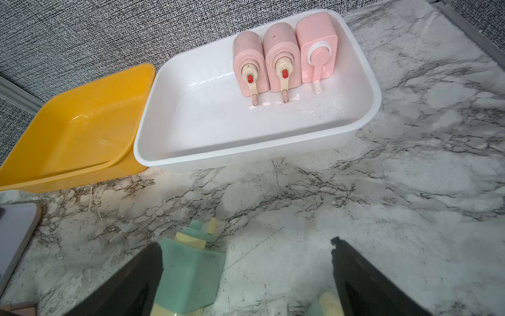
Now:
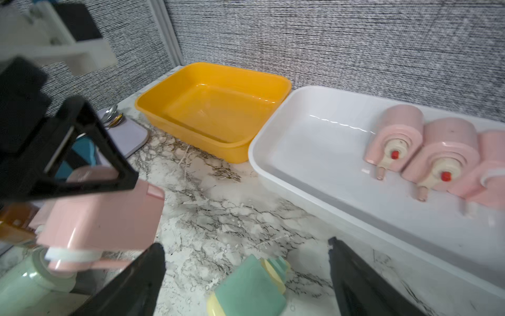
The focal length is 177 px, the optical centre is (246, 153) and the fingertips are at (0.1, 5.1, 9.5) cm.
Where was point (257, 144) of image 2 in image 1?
[140, 142]
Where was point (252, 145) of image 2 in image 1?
[135, 146]
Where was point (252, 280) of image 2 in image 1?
[166, 257]
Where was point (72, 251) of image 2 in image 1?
out of view
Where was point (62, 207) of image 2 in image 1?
out of view
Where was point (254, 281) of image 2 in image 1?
[167, 257]
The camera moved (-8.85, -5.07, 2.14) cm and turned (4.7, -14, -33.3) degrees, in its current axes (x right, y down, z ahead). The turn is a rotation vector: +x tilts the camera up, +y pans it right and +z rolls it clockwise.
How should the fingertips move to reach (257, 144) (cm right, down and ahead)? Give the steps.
Same point in image 1: (140, 142)
Lens distortion: small
With the camera's turn undone = (140, 142) rotated by (-4.7, 14, 33.3) degrees = (207, 117)
Parallax in x = 207 - 257 = -50 px
Pixels from centre = 207 - 246 = -39 px
Depth = (focal length * move right - pixels from centre * move ahead) / parallax = (177 * (-8.85) - (-39) * 2.14) / (-50) = (-1566.45 - (-83.46)) / (-50) = -1482.99 / (-50) = 29.7 cm
Right of the camera = (x - centre x) * depth / focal length = (257 - 246) * 29.7 / 177 = 1.8 cm
Down from the camera = (y - centre y) * depth / focal length = (144 - 153) * 29.7 / 177 = -1.5 cm
Offset = (right, down, depth) - fingertips = (1.8, -1.5, 29.7) - (0.1, 5.1, 9.5) = (1.7, -6.6, 20.2) cm
Between the fingers? no
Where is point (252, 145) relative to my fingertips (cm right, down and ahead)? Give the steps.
Same point in image 1: (135, 146)
Lens distortion: small
With the camera's turn undone = (135, 146) rotated by (-4.7, 14, 33.3) degrees = (202, 118)
Parallax in x = 202 - 252 = -50 px
Pixels from centre = 202 - 246 = -44 px
Depth = (focal length * move right - pixels from centre * move ahead) / parallax = (177 * (-8.85) - (-44) * 2.14) / (-50) = (-1566.45 - (-94.16)) / (-50) = -1472.29 / (-50) = 29.4 cm
Right of the camera = (x - centre x) * depth / focal length = (252 - 246) * 29.4 / 177 = 1.0 cm
Down from the camera = (y - centre y) * depth / focal length = (145 - 153) * 29.4 / 177 = -1.3 cm
Offset = (right, down, depth) - fingertips = (1.0, -1.3, 29.4) - (0.1, 5.1, 9.5) = (0.9, -6.4, 19.9) cm
Between the fingers? no
